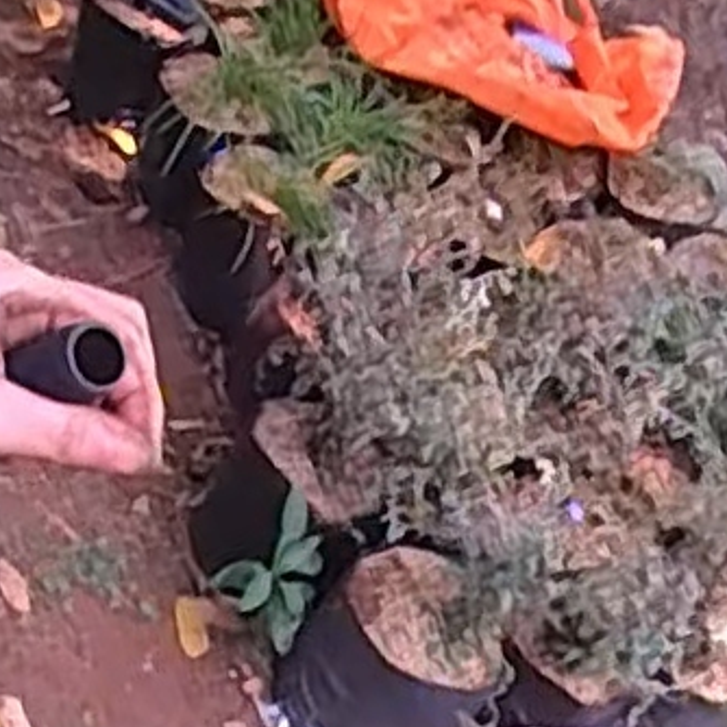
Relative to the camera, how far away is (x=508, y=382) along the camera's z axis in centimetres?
131.9

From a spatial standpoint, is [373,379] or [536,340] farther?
[536,340]

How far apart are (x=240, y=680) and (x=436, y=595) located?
0.193 m

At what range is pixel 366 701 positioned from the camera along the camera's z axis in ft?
4.018

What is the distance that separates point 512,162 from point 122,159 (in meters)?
0.460

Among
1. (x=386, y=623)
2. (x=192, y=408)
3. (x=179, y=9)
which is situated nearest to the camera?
(x=386, y=623)

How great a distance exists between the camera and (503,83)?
1.697 m

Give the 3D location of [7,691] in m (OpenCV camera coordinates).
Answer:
(-0.263, 0.242, 1.061)

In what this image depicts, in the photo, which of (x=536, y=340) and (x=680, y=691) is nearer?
(x=680, y=691)

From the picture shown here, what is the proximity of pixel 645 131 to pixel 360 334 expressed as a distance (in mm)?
671

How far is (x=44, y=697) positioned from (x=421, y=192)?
737 millimetres

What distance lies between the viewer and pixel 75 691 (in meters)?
1.099

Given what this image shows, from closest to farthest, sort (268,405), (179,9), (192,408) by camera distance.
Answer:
(268,405) → (192,408) → (179,9)

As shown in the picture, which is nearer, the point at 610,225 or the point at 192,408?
the point at 192,408

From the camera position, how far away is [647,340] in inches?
56.79

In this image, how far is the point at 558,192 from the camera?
174.9cm

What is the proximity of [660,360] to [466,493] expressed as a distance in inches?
11.39

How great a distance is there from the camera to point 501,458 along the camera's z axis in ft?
4.248

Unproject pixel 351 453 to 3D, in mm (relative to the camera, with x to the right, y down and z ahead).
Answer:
(-11, 77, 1248)

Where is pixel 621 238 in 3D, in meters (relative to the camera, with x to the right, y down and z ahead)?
(0.293, -0.143, 1.684)

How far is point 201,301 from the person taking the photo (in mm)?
1552

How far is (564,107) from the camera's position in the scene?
5.579ft

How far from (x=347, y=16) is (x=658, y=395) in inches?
23.15
